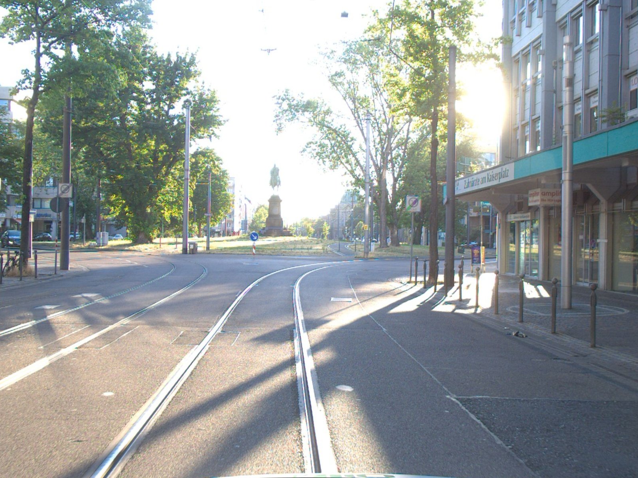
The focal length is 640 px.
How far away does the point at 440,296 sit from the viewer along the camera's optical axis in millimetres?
18794

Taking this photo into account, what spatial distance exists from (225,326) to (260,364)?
3.57 metres

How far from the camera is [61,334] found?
32.2ft

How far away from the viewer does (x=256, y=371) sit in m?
7.40

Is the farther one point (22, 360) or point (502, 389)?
point (22, 360)

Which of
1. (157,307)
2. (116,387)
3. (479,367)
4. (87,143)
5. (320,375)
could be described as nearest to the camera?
(116,387)

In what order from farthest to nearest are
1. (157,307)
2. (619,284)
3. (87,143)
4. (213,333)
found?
1. (87,143)
2. (619,284)
3. (157,307)
4. (213,333)

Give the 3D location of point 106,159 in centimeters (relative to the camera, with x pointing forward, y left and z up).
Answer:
(6144, 2038, 726)

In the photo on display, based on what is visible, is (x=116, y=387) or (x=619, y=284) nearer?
(x=116, y=387)

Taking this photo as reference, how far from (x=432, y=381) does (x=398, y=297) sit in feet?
35.6

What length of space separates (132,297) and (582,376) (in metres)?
11.3

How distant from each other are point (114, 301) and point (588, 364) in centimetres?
1040

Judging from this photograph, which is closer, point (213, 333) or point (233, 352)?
point (233, 352)

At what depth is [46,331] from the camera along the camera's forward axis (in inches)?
403

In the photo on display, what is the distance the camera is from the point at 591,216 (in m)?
20.9

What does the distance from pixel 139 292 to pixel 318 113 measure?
4596 cm

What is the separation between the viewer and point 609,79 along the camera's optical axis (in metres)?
19.6

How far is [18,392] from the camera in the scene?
6233mm

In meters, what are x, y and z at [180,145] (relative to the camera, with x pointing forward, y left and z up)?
(61.01, 13.23, 8.47)

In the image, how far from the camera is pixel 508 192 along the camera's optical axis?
24179mm

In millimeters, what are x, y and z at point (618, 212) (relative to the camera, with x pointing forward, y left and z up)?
(19613, -9070, 762)

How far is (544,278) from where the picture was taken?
24180mm

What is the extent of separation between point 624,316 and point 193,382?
964 cm
